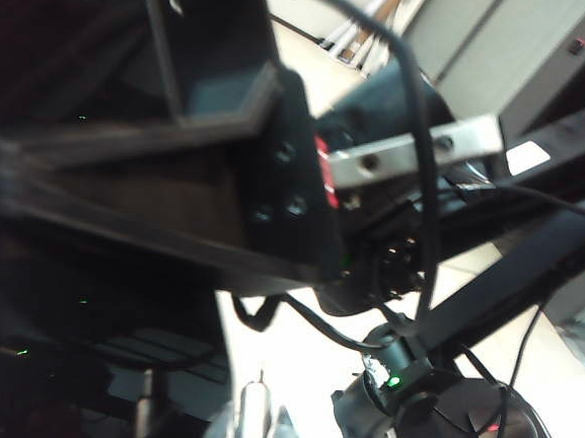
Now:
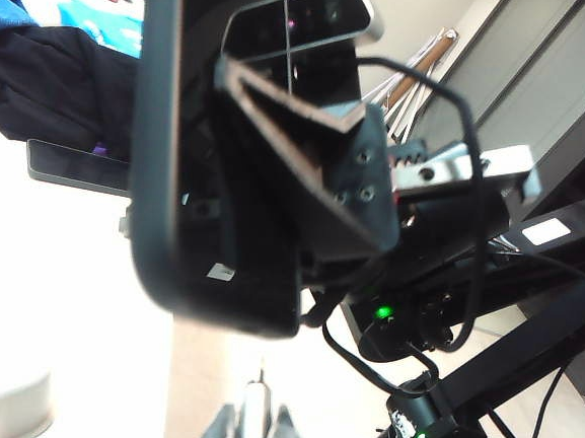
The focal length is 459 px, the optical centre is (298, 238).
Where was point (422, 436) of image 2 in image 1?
[396, 380]
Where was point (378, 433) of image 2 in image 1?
[354, 377]
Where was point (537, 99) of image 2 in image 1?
[512, 33]
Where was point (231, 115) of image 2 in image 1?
moved
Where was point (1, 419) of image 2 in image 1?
out of view
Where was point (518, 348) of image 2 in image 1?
[494, 285]
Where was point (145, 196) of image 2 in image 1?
moved
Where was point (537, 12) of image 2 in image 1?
out of view
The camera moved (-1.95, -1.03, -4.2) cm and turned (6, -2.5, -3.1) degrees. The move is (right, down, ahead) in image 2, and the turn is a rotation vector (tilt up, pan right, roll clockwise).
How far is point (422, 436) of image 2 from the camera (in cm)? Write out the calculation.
Match in image 1: (396, 380)
Lens distortion: small
Without the rotation = (396, 380) rotated by (-6, 2.5, 3.1) degrees = (412, 442)
Disparity in x = 412 - 422 = -10 px
Pixels from centre = 412 - 298 = 114 px
Depth = (focal length · move right - pixels from centre · move ahead) / disparity = (459 · (-1.95) - 114 · (-4.2)) / (-10) = (-895.05 - (-478.8)) / (-10) = -416.25 / (-10) = 41.6 cm
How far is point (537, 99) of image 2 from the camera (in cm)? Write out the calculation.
Match in image 1: (512, 33)
Lens distortion: small
Without the rotation = (512, 33) rotated by (-6, 2.5, 3.1) degrees = (537, 97)
Disparity in y = 97 - 99 = -2 px, too small to triangulate
Depth by eye ≈ 346.8 cm
